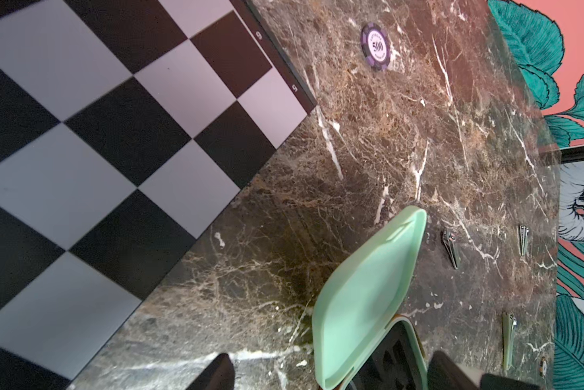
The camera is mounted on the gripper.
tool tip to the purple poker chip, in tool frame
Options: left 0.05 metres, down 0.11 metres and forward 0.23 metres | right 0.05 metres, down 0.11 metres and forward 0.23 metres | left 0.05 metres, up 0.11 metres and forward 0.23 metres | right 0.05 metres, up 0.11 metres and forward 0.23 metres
right 0.05 metres, up 0.11 metres and forward 0.23 metres
